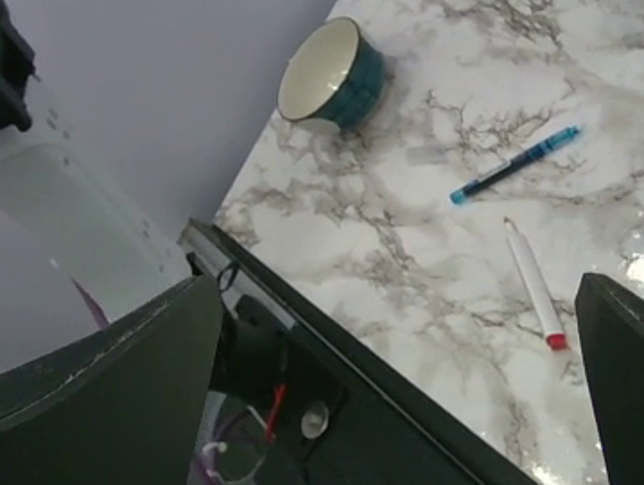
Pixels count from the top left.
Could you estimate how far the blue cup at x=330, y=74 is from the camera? 66.5 centimetres.
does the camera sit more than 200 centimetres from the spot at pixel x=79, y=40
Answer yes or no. No.
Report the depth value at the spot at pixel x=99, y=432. 10.1 centimetres.
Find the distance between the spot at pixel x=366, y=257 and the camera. 61.6 centimetres.
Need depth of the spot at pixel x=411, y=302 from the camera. 55.5 centimetres.
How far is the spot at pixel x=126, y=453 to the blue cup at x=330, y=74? 58.8 centimetres.
